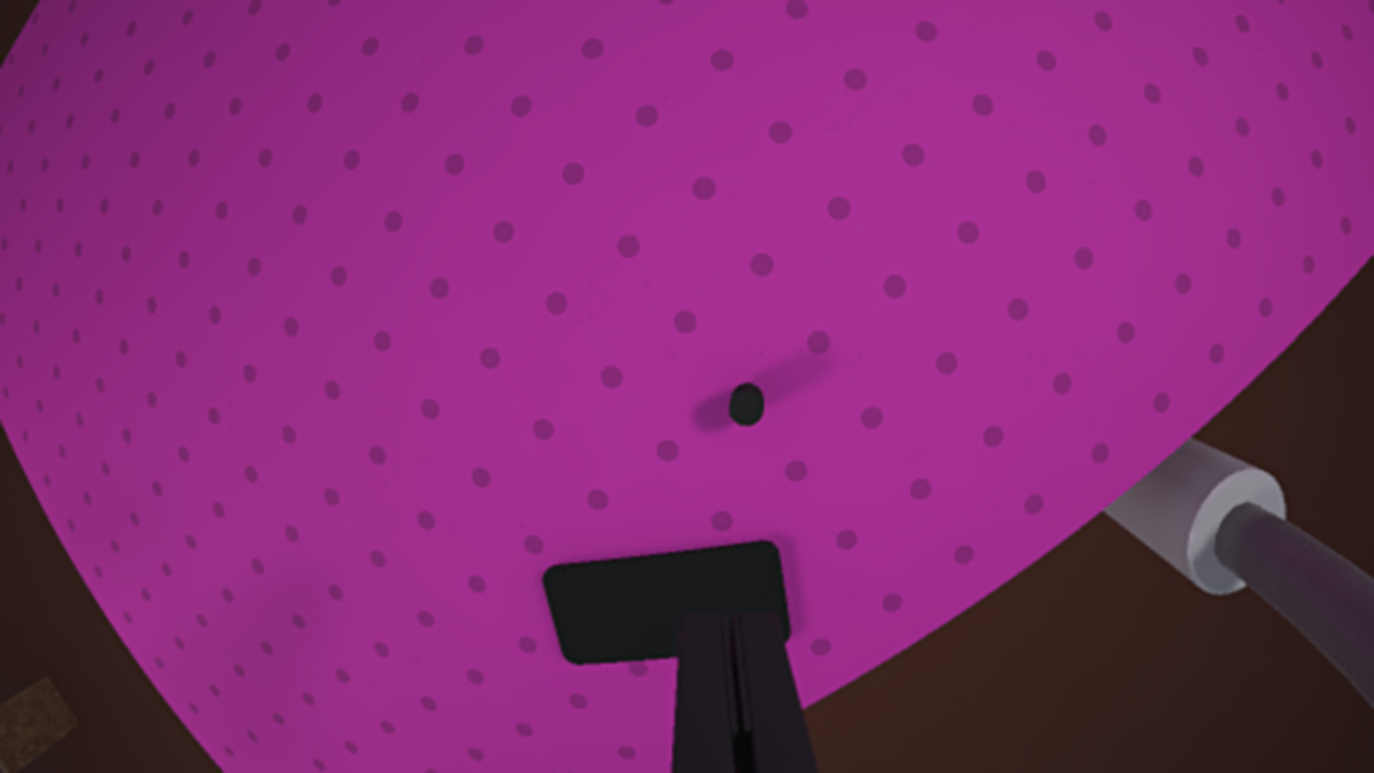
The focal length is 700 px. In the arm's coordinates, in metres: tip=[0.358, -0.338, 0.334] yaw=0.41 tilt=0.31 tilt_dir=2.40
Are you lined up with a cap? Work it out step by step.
Cap: at (746, 404)
Where the gripper would land: (749, 399)
Offset right in the image: about -0.001 m
Offset up in the image: about -0.003 m
Image right, in the arm's axes = (cos(yaw), sin(yaw)) = (cos(0.41), sin(0.41)) = (0.917, 0.399)
Image up, in the arm's axes = (-sin(yaw), cos(yaw)) = (-0.399, 0.917)
Move = offset right * image right + offset up * image up = -0.001 * (0.917, 0.399) + (-0.003) * (-0.399, 0.917) = (0.000, -0.003) m
Goal = tip + move = (0.358, -0.338) + (0.000, -0.003) = (0.358, -0.341) m
Length of the move = sqrt(0.000^2 + (-0.003)^2) = 0.003 m
Lined up (within 0.02 m)? 0.003 < 0.02, so yes
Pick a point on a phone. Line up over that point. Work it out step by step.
Phone: at (653, 598)
Where the gripper would land: (749, 399)
Offset right in the image: about -0.056 m
Offset up in the image: about -0.128 m
Image right, in the arm's axes = (cos(yaw), sin(yaw)) = (cos(0.41), sin(0.41)) = (0.917, 0.399)
Image up, in the arm's axes = (-sin(yaw), cos(yaw)) = (-0.399, 0.917)
Move = offset right * image right + offset up * image up = -0.056 * (0.917, 0.399) + (-0.128) * (-0.399, 0.917) = (0.000, -0.140) m
Goal = tip + move = (0.358, -0.338) + (0.000, -0.140) = (0.358, -0.478) m
Length of the move = sqrt(0.000^2 + (-0.140)^2) = 0.140 m
Lined up before moving (within 0.02 m)? 0.140 >= 0.02, so no
